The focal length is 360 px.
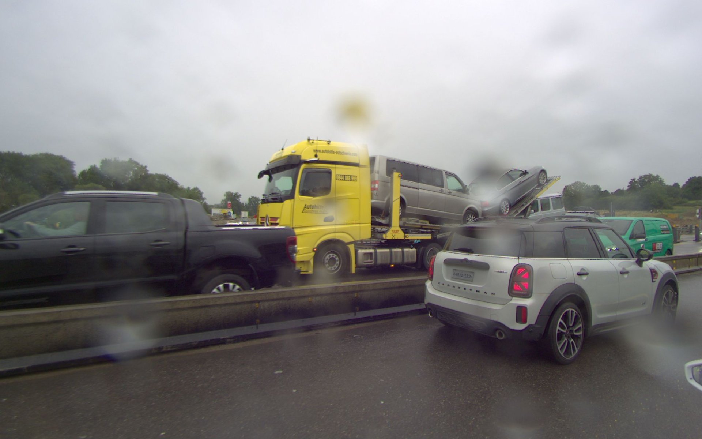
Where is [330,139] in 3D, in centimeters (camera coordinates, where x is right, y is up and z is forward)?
(-62, 208, 946)

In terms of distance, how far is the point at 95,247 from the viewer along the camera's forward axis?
4.36 m

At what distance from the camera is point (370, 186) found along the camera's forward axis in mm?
10185

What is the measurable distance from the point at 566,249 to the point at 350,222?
6.31 metres

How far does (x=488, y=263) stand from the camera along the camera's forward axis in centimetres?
356

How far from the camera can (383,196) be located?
1036 centimetres

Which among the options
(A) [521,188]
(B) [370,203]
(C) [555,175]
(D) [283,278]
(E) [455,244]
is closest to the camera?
(E) [455,244]

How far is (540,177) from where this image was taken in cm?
1526

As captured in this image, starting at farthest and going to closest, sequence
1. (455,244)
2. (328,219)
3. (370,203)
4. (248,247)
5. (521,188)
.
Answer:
(521,188), (370,203), (328,219), (248,247), (455,244)

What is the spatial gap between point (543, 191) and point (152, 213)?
48.1 feet

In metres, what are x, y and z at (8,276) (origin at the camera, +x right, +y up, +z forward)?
(-3.78, -0.57, 3.95)

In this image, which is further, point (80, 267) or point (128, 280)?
point (128, 280)

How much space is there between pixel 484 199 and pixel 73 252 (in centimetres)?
1217

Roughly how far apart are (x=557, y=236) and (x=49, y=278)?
229 inches

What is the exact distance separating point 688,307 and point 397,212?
6.77 metres

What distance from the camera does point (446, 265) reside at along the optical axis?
147 inches

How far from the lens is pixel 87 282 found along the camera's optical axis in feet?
13.9

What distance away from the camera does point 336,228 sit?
9658 millimetres

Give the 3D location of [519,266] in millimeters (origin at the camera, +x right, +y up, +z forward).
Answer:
(1665, -431, 3626)

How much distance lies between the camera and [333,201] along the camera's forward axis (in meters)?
9.60

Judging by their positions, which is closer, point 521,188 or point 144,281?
point 144,281

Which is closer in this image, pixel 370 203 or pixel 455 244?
pixel 455 244

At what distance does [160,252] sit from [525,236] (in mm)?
4446
